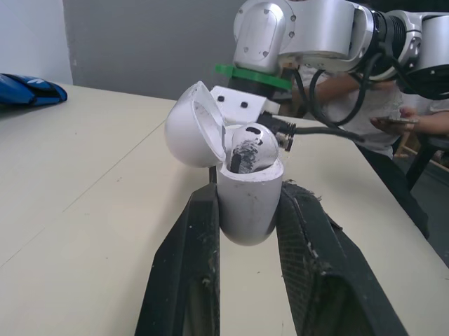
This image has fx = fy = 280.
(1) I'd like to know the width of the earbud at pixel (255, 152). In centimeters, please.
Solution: 1.3
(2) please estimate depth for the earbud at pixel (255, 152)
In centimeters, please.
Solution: 7.9
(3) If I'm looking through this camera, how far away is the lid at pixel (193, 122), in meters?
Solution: 0.084
